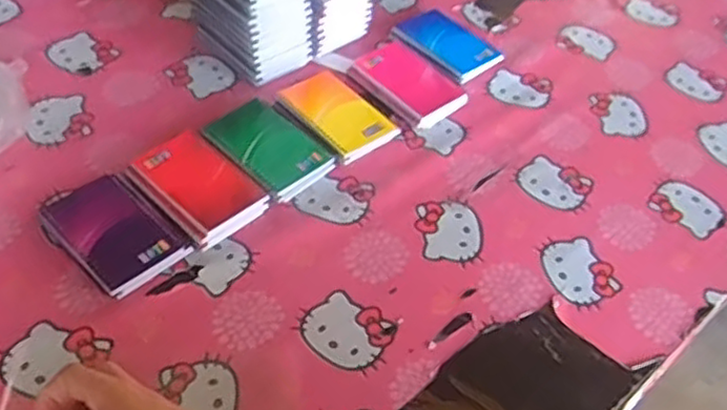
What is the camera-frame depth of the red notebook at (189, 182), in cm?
76.2
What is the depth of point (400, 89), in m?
0.910
